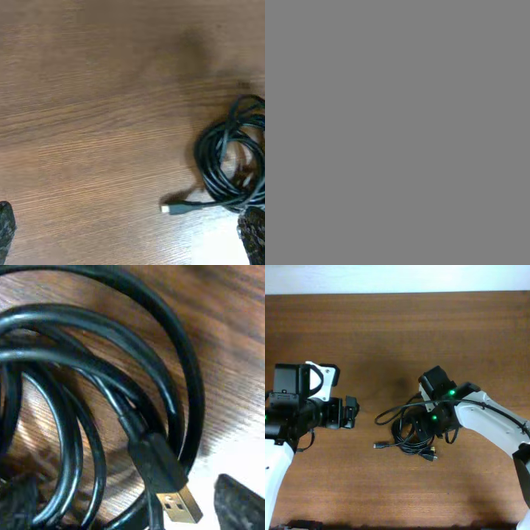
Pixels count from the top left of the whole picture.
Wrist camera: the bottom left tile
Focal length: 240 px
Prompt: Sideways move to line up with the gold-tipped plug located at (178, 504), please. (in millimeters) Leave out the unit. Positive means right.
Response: 18

